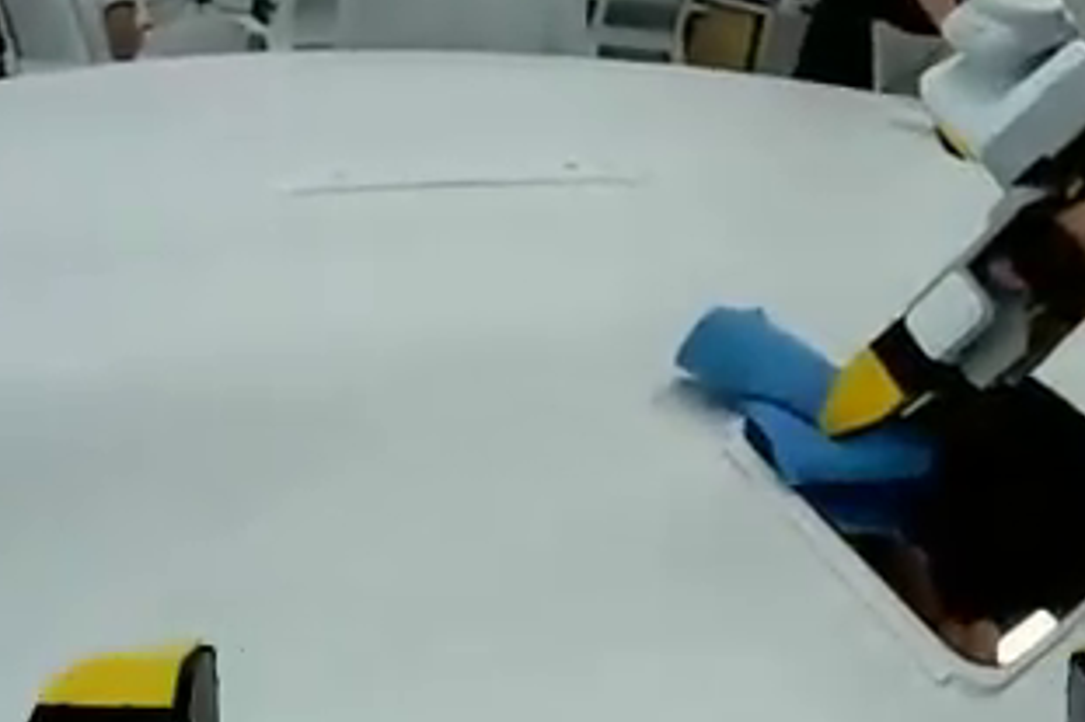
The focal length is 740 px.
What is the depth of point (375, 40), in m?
1.038
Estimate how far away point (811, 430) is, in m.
0.314
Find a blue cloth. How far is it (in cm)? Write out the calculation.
Location: (755, 371)
Opposite edges: (692, 334), (902, 497)
Size in the image = √((902 − 692)² + (497 − 334)²) = 266 px
True size ≈ 12.4 cm
Depth = focal length × true size / size in the image = 740 × 12.4 / 266 = 34.5 cm
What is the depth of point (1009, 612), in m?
0.260
